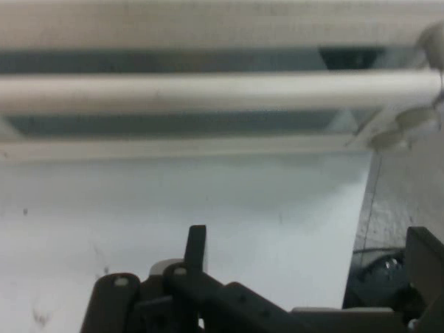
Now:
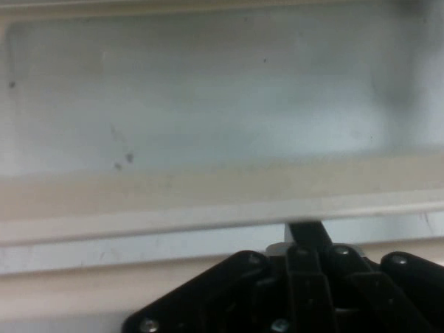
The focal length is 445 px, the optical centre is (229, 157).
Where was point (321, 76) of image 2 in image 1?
[246, 209]
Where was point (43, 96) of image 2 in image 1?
[47, 220]
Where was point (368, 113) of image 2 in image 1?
[276, 239]
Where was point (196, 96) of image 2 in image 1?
[156, 222]
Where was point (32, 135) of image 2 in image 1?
[37, 250]
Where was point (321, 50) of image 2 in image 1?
[246, 190]
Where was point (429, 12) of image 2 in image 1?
[325, 163]
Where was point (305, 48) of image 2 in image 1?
[236, 188]
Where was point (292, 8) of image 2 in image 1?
[228, 157]
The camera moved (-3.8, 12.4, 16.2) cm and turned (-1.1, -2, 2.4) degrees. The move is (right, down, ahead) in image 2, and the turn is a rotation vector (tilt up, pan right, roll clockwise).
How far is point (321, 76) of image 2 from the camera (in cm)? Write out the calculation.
In image 1: (246, 209)
Lens distortion: small
Without the rotation = (246, 209) rotated by (1.1, 2, -2.4) degrees = (264, 199)
Shift in y = 199 - 76 = 123 px
Pixels from centre = 199 - 157 = 42 px
Depth = (focal length * move down - pixels from centre * move ahead) / shift = (445 * 12.4 - 42 * 16.2) / 123 = (5518 - 680.4) / 123 = 4837.6 / 123 = 39.3 cm
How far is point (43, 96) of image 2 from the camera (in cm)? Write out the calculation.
In image 1: (47, 220)
Lens distortion: small
Without the rotation = (47, 220) rotated by (1.1, 2, -2.4) degrees = (68, 218)
Shift in y = 218 - 96 = 122 px
Pixels from centre = 218 - 157 = 61 px
Depth = (focal length * move down - pixels from centre * move ahead) / shift = (445 * 12.4 - 61 * 16.2) / 122 = (5518 - 988.2) / 122 = 4529.8 / 122 = 37.1 cm
